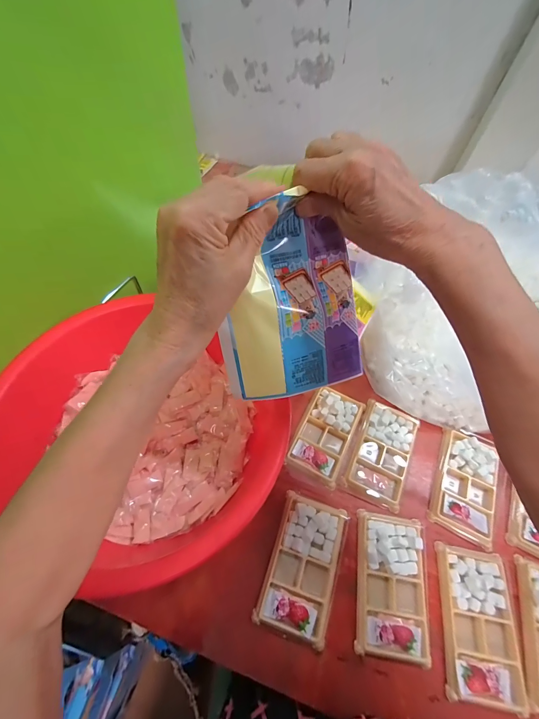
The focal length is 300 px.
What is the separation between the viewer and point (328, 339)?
0.266 meters

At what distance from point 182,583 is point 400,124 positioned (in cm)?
87.8

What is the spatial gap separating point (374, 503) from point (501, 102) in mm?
715

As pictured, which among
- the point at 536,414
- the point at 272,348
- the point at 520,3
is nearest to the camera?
the point at 536,414

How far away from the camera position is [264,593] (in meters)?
0.336

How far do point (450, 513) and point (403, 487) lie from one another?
0.060 metres

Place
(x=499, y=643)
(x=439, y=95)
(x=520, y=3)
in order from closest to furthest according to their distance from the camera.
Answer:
1. (x=499, y=643)
2. (x=520, y=3)
3. (x=439, y=95)

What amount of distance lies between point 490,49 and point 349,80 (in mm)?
237

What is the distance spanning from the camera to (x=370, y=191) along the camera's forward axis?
18.6 centimetres

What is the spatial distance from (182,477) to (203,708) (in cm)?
48.3

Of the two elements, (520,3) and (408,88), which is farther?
(408,88)

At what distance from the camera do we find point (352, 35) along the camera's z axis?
1.797 feet

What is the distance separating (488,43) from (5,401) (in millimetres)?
887

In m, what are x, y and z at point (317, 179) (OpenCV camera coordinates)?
(0.032, -0.120, 0.200)

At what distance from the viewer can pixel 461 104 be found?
57.3cm

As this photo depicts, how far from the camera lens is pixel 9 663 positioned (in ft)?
0.512

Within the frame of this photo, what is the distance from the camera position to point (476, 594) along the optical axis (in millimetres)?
342

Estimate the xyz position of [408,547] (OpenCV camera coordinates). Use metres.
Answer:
(0.166, 0.224, 0.355)

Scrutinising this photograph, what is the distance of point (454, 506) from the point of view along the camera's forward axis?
38.5cm

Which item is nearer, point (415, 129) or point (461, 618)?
point (461, 618)

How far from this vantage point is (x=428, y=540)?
37.3 centimetres

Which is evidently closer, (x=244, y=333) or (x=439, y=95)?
(x=244, y=333)

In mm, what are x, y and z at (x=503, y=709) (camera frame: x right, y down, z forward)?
(234, 351, 299)
